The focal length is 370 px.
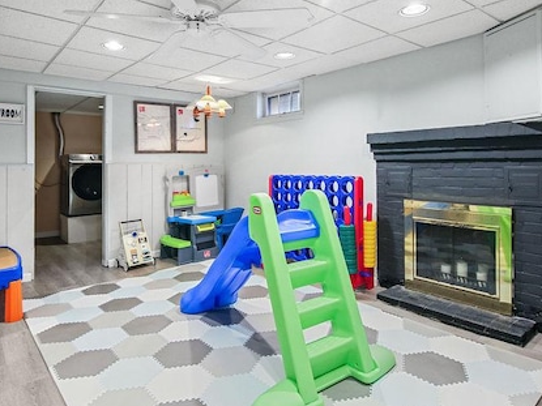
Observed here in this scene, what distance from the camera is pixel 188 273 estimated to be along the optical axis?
5010 mm

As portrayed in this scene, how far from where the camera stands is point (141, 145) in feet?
18.4

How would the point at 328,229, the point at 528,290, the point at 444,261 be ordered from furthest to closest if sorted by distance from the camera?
the point at 444,261
the point at 528,290
the point at 328,229

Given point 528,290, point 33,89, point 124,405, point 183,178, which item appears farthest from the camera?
point 183,178

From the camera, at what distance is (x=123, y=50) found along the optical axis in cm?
371

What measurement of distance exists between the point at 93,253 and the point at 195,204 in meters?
1.90

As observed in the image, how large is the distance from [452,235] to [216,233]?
3320 millimetres

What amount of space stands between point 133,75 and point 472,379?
4749 mm

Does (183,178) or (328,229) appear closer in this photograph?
(328,229)

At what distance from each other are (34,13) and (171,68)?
178 centimetres

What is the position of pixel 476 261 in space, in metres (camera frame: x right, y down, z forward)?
(1.97, 0.55, 3.60)

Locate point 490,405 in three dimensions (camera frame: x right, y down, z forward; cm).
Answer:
(128, 117, 224)

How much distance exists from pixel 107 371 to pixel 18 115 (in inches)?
139

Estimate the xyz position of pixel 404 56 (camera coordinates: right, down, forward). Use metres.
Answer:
(1.44, -1.59, 3.94)

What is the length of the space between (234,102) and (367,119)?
9.17ft

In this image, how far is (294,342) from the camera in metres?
2.26

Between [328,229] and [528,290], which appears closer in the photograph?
[328,229]

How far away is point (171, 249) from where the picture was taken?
576cm

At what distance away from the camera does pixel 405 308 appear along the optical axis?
145 inches

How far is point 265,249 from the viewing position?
95.4 inches

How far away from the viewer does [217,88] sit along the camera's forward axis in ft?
18.6

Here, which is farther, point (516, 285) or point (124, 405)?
point (516, 285)

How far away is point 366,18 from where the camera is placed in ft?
9.69
